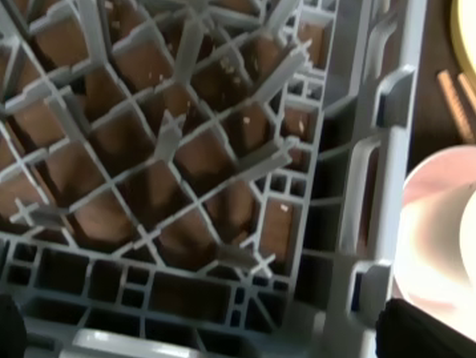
After turning this image 90 degrees to the left, is the grey rack near (92, 105) in the top or bottom half?

Bottom.

Suppose a robot drags the grey rack near (92, 105) a little to the left. Relative to the image, is that away from the centre or toward the centre?

Away from the centre.

